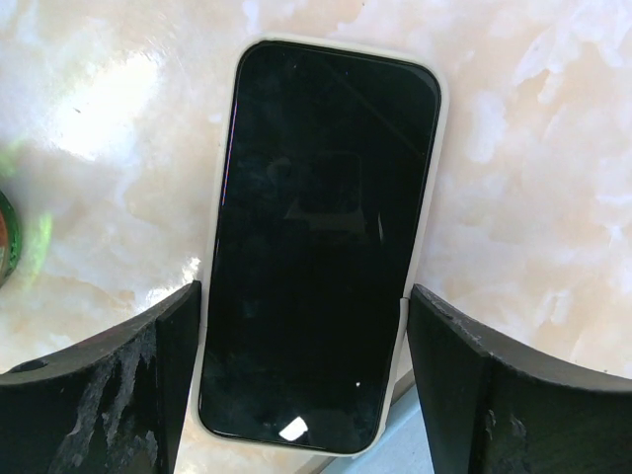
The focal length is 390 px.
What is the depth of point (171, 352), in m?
0.108
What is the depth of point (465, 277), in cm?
15.6
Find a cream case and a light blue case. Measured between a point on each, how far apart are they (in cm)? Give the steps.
Cream case: at (321, 237), depth ≈ 13.8 cm
Light blue case: at (405, 459), depth ≈ 16.9 cm
Offset across the image ≈ 10.5 cm
Depth offset = 16.9 − 13.8 = 3.1 cm
Total distance = √(offset across the image² + depth offset²) = √(10.5² + 3.1²) = 10.9 cm
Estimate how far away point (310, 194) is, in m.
0.135
